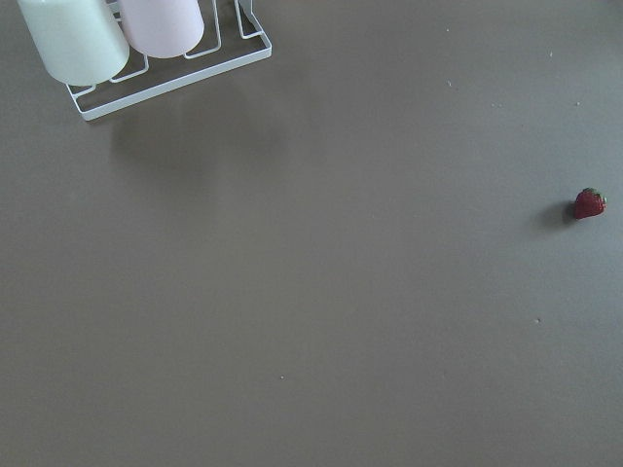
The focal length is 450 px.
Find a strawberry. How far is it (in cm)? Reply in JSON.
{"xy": [589, 201], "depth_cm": 51.3}
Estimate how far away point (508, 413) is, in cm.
44.8
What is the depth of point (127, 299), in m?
0.438
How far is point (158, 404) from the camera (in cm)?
41.1
